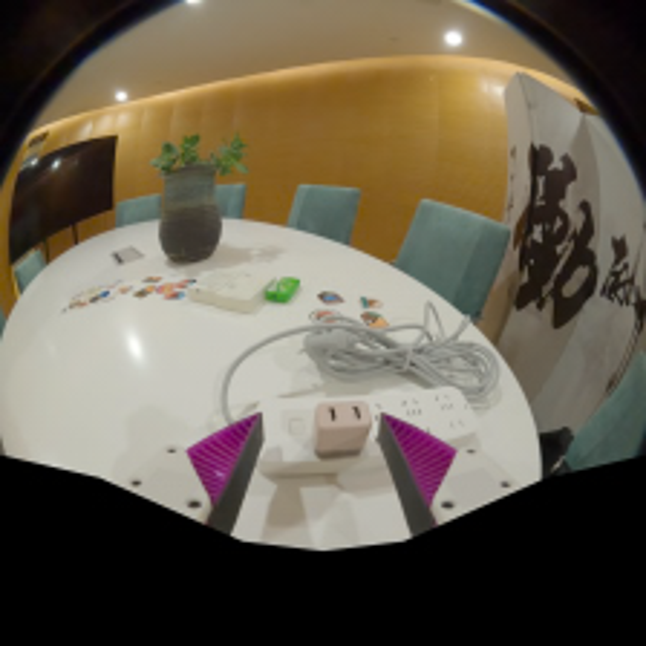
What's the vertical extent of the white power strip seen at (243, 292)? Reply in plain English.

It stands 1.1in high.

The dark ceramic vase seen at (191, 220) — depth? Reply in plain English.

22.3in, roughly.

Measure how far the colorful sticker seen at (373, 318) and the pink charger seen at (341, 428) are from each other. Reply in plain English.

That's roughly 12.1in.

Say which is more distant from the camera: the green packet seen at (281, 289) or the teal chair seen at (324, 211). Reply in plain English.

The teal chair is the farther one.

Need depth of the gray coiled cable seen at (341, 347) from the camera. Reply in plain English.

Roughly 10.6in from the viewpoint.

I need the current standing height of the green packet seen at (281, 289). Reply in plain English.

I'd say 0.9in.

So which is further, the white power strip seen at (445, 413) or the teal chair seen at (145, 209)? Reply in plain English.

I'd go with the teal chair.

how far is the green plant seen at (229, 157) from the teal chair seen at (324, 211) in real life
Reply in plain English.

35.6in or so.

